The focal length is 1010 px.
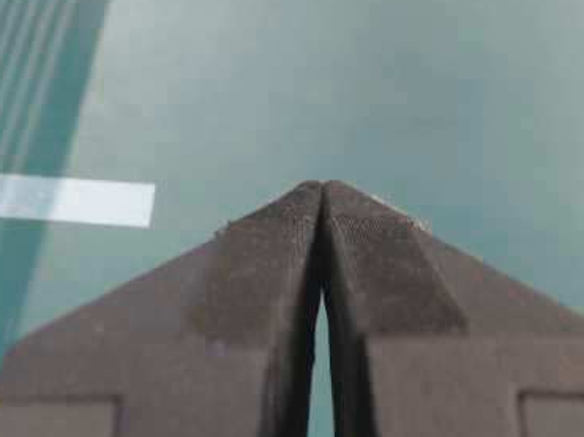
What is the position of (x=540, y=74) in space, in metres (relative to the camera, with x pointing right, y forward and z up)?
(0.091, 0.365, 0.052)

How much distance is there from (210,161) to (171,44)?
0.059 m

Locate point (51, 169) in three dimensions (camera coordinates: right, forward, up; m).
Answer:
(-0.078, 0.324, 0.016)

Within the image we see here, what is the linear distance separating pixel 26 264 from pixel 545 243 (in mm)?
160

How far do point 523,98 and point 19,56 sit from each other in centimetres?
18.0

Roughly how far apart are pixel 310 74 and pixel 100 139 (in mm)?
79

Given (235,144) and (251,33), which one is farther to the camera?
(251,33)

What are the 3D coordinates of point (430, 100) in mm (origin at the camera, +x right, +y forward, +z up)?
(49, 354, 42)

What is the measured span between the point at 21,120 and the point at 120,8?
66 millimetres

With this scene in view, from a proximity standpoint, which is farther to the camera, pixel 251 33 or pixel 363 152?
pixel 251 33

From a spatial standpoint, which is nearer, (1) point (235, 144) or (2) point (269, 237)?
(2) point (269, 237)

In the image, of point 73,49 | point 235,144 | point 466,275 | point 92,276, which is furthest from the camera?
point 73,49

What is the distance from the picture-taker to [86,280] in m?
0.298

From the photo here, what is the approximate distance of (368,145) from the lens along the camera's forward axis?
1.109ft

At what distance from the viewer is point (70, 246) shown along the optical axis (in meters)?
0.305

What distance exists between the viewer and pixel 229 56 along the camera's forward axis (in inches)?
14.26

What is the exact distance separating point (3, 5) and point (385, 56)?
14.4 centimetres

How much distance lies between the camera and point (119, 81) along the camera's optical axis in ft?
1.152

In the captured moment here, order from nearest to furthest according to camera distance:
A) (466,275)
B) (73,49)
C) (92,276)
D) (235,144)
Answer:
(466,275) → (92,276) → (235,144) → (73,49)

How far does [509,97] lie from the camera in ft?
1.171

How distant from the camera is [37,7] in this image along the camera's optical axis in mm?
373

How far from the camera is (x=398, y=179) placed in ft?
1.082

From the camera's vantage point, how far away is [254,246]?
11.7 cm
